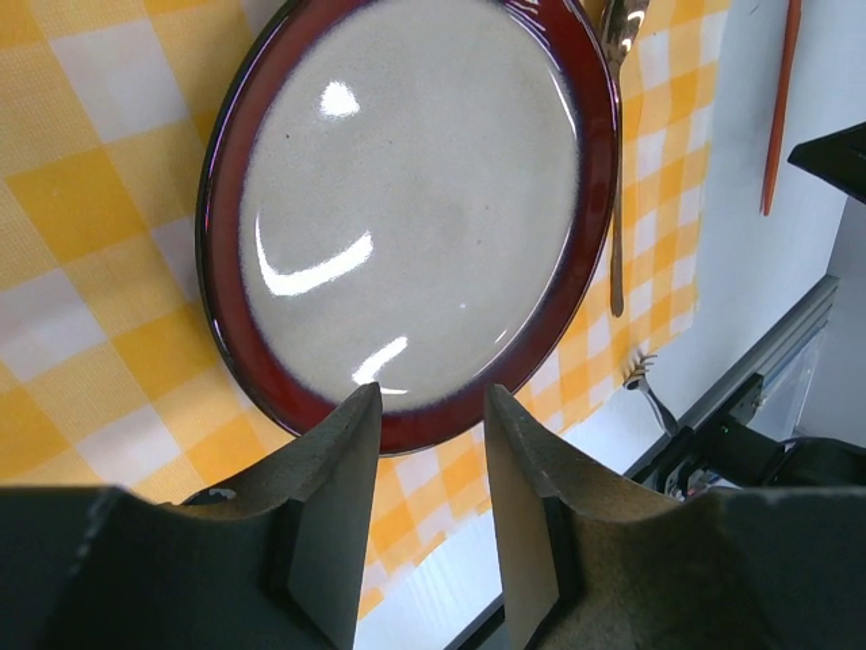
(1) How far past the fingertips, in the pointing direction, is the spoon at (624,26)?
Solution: 18.5 centimeters from the fingertips.
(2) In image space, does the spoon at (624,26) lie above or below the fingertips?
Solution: In the image, the spoon at (624,26) is above the fingertips.
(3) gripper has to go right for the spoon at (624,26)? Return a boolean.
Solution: true
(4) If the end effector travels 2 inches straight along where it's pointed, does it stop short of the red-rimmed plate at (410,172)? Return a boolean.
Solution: true
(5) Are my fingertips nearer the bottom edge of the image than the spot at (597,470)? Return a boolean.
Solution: False.
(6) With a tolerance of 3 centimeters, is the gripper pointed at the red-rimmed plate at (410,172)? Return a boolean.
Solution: true
